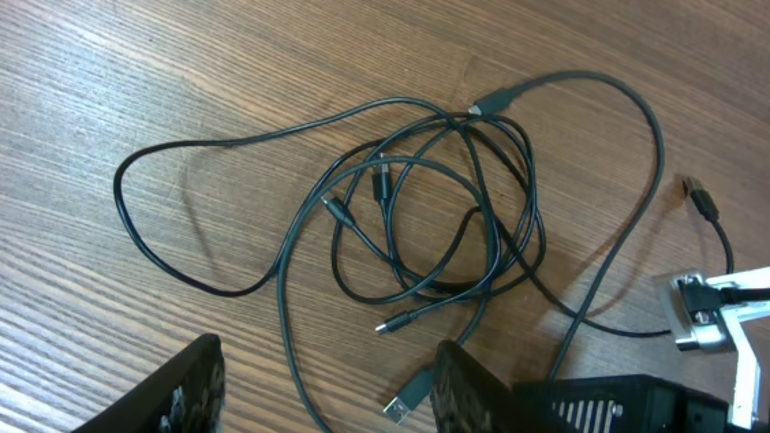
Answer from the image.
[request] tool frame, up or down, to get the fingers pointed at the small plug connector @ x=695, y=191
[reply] Go down.
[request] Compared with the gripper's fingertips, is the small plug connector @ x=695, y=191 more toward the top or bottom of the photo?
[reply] The small plug connector @ x=695, y=191 is closer to the top edge than the gripper's fingertips.
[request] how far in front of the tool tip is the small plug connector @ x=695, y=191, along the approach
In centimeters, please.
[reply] The small plug connector @ x=695, y=191 is 21.8 cm ahead.
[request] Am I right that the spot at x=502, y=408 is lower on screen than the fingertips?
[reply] Yes.
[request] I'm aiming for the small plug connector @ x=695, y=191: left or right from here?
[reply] Going by the photo, right.
